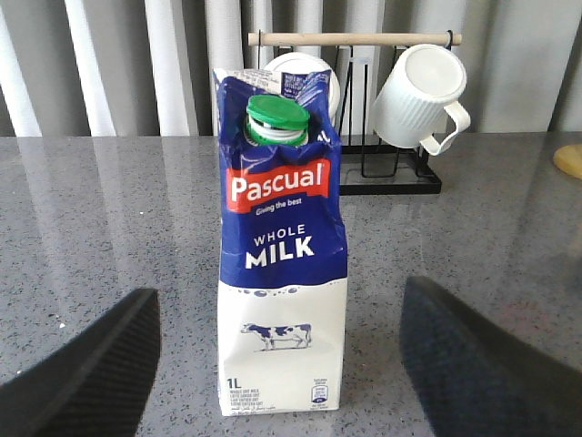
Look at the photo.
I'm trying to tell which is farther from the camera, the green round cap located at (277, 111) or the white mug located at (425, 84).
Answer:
white mug
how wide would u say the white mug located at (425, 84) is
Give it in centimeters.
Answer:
9.8
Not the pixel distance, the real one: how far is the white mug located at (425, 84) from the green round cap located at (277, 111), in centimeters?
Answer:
31.1
